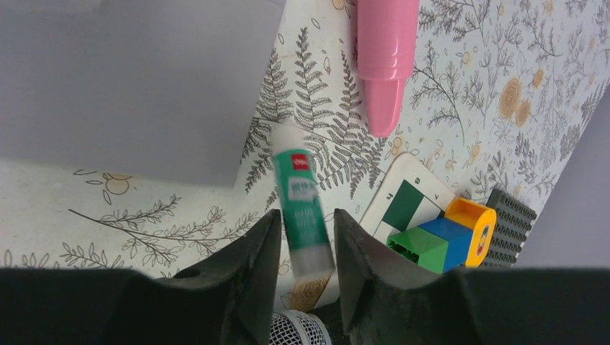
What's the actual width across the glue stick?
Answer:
0.017 metres
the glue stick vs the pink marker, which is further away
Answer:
the pink marker
